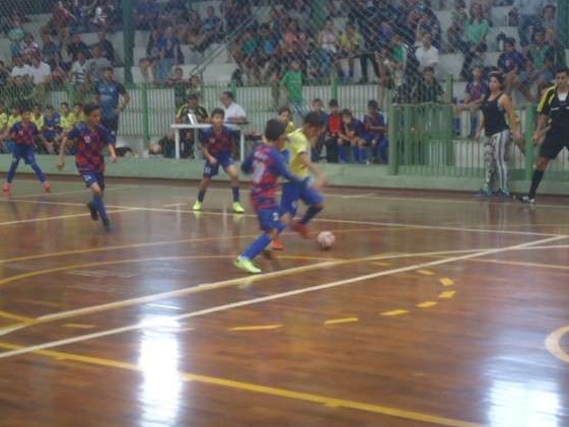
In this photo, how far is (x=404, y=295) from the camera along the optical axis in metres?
10.2

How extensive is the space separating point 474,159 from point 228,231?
723 centimetres

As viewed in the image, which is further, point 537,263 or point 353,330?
point 537,263

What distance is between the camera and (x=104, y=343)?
27.1ft

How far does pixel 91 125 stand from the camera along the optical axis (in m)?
15.9

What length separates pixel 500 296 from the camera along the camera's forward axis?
10.1 m

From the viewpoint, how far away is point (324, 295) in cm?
1023

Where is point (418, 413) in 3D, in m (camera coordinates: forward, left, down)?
(6.33, -0.73, 1.09)

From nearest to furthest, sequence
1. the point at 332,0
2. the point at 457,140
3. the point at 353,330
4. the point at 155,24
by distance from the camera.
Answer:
the point at 353,330
the point at 457,140
the point at 332,0
the point at 155,24

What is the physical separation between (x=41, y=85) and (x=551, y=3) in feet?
41.8

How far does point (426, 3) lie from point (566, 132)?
6827 millimetres

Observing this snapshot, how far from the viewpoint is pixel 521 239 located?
46.3 feet

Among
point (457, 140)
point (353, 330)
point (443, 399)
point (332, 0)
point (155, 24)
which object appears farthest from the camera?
point (155, 24)

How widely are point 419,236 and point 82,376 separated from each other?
25.6 feet

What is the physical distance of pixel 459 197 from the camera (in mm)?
20217

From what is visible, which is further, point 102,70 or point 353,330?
point 102,70

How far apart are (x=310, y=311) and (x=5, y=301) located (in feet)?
8.97

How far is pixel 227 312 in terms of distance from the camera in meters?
9.44

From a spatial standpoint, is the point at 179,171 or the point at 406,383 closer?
the point at 406,383

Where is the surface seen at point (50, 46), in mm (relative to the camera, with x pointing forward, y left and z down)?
(31006, 6287, -4491)

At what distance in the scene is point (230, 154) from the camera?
1812cm

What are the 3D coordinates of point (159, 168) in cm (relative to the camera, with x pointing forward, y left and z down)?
(2594, 280, -100)

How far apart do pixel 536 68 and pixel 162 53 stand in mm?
10534
